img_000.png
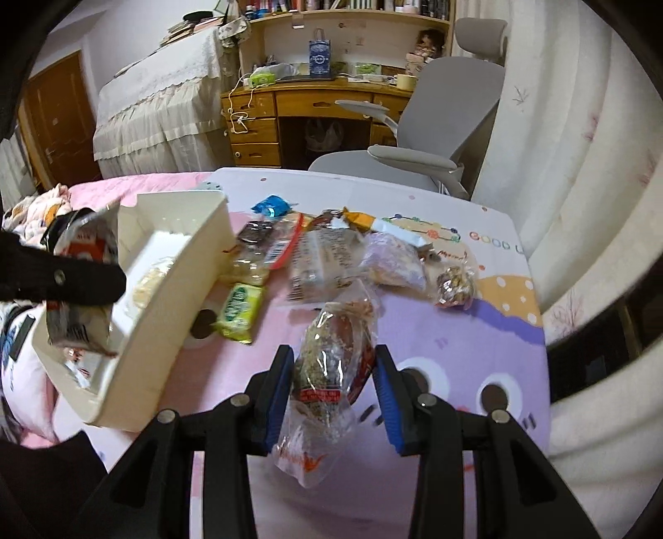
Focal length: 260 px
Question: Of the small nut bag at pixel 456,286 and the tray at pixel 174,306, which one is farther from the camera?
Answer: It would be the small nut bag.

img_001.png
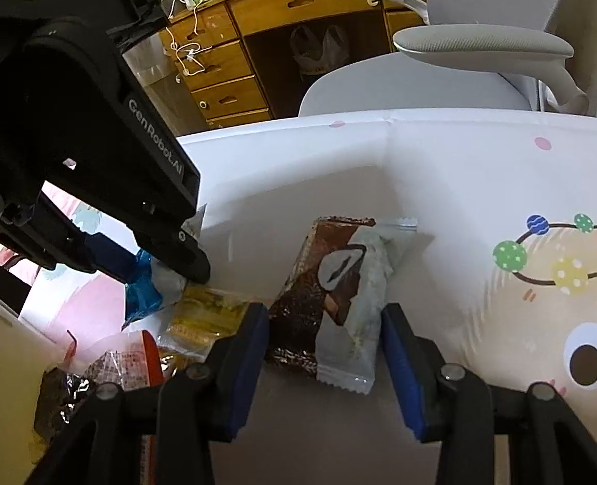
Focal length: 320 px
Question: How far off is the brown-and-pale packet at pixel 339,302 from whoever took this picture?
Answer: I'd estimate 0.118 m.

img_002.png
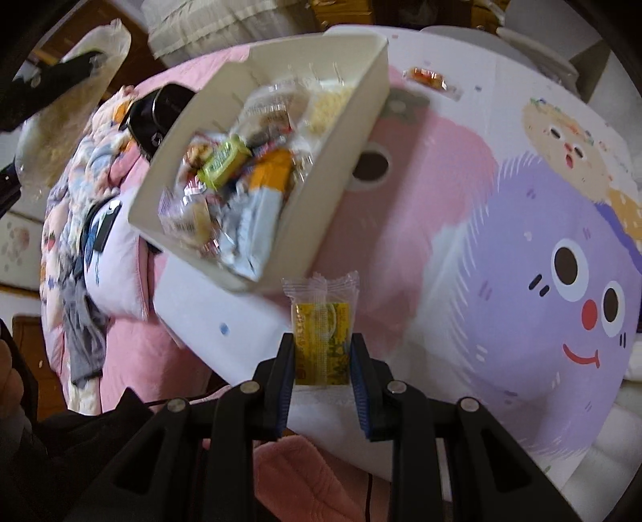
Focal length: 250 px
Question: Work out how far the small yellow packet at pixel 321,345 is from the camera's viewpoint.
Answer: About 0.116 m from the camera.

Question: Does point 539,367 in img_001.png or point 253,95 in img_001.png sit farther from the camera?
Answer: Point 253,95 in img_001.png is the more distant one.

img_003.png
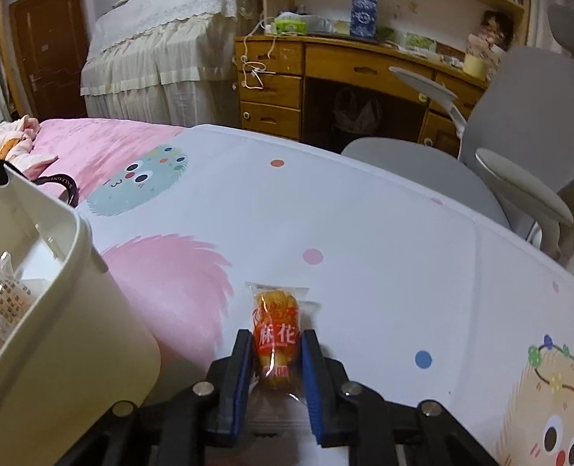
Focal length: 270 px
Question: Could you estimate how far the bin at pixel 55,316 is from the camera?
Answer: Somewhere near 0.042 m.

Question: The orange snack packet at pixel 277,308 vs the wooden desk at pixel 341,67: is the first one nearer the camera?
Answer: Yes.

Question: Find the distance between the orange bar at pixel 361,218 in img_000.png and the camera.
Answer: Estimated at 0.327 m.

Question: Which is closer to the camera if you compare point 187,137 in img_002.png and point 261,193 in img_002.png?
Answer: Going with point 261,193 in img_002.png.

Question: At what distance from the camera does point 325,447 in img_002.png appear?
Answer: Point 325,447 in img_002.png sits about 0.209 m away.

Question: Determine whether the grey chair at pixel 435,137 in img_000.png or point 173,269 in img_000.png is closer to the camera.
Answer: point 173,269 in img_000.png

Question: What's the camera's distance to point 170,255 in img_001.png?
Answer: Approximately 0.141 m.

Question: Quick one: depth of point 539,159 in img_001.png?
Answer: It's 0.144 m away.

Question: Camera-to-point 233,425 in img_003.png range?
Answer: It's roughly 0.059 m from the lens.

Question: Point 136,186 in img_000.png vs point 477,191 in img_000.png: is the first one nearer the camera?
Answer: No.

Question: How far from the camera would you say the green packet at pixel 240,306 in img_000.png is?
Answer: Its depth is about 0.267 m.

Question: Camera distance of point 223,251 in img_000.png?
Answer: Depth: 0.288 m.

